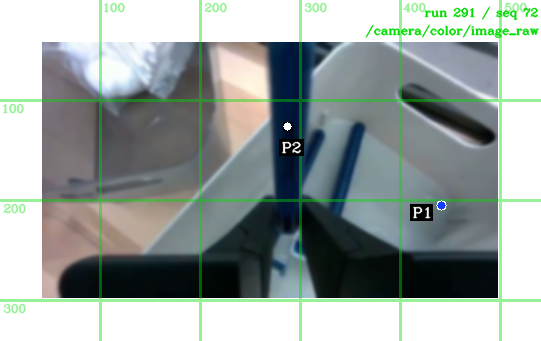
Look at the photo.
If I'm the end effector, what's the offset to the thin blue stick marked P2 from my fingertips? Left by 5 mm, up by 43 mm and back by 29 mm
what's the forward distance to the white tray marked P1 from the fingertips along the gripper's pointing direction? 58 mm
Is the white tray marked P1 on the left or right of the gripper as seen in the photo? Right
